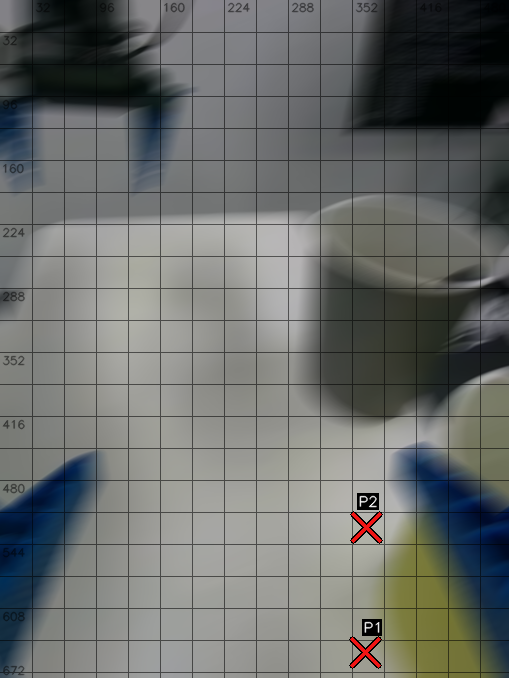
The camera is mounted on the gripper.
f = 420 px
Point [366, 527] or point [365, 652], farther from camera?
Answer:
point [366, 527]
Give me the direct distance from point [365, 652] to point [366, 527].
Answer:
roughly 4.5 inches
